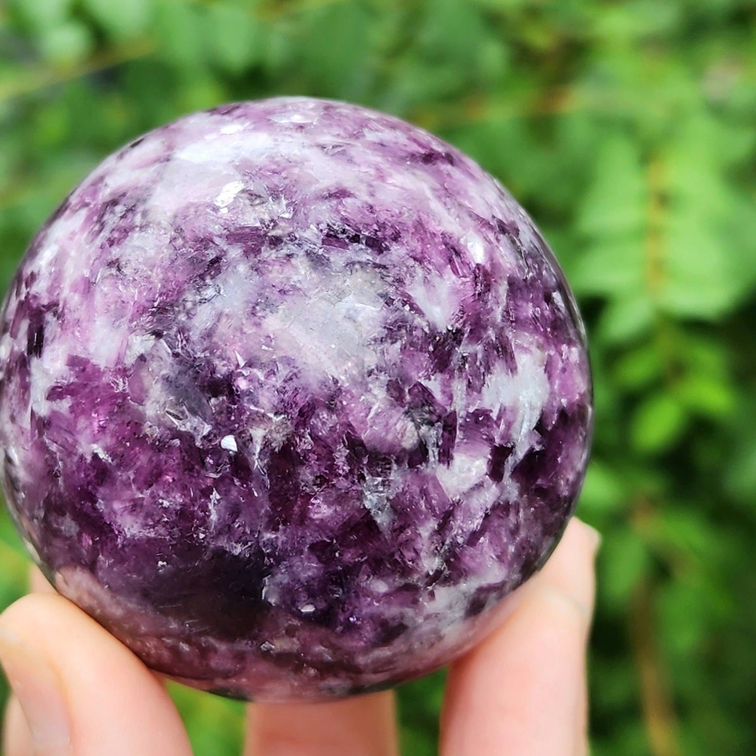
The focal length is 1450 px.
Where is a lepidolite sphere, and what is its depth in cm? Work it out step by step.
Pixel: (291, 398)
Edge pixels: (96, 171), (481, 626)
Size in pixels = sqrt((481 - 96)^2 + (626 - 171)^2) = 596 px
True size: about 6.2 cm
Depth = focal length * true size / size in pixels = 1450 * 6.2 / 596 = 15.1 cm
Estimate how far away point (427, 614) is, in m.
0.153
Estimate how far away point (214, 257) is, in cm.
14.9
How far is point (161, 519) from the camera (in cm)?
14.8
